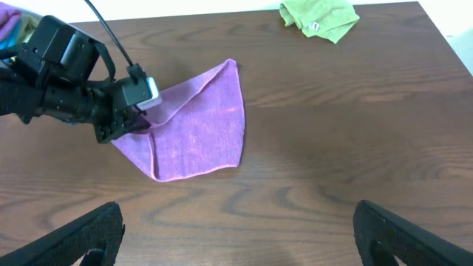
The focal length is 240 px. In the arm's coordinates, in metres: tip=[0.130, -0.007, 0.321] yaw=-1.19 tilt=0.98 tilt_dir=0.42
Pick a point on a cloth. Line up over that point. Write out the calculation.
Cloth: pixel (189, 145)
Where the gripper would land: (247, 262)
Gap right in the image: about -0.112 m
Gap up in the image: about 0.209 m
Image right, in the arm's axes = (cos(yaw), sin(yaw)) = (cos(-1.19), sin(-1.19)) = (0.372, -0.928)
Image up, in the arm's axes = (-sin(yaw), cos(yaw)) = (0.928, 0.372)
Move = gap right * image right + gap up * image up = -0.112 * (0.372, -0.928) + 0.209 * (0.928, 0.372) = (0.152, 0.182) m
New position = tip + move = (0.130, -0.007) + (0.152, 0.182) = (0.282, 0.175) m
Length of the move = sqrt(0.152^2 + 0.182^2) = 0.237 m
Lined up already (within 0.02 m)? 0.237 >= 0.02, so no
